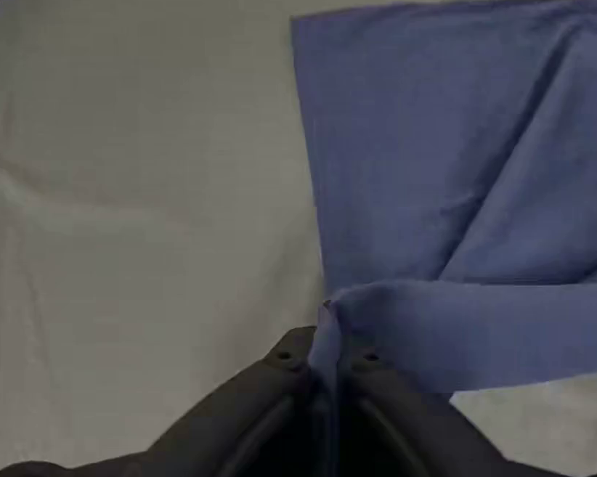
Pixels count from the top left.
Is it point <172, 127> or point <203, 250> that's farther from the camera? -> point <172, 127>
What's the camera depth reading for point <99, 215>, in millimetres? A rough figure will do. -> 274
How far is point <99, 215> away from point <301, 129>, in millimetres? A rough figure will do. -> 158
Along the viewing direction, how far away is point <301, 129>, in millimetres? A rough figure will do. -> 289
